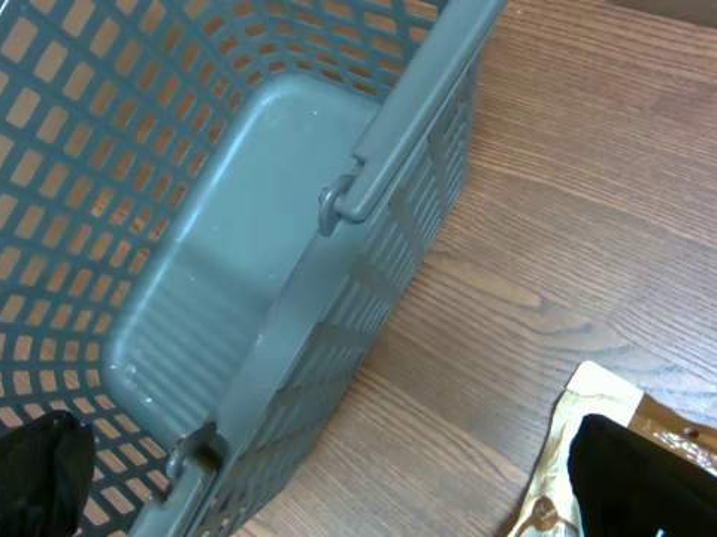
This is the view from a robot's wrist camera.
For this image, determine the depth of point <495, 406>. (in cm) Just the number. 39
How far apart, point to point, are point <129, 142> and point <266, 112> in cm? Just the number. 14
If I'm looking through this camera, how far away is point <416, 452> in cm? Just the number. 40
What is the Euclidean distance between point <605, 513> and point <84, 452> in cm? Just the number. 10
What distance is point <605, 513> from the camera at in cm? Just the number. 9
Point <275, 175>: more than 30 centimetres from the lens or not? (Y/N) Y.
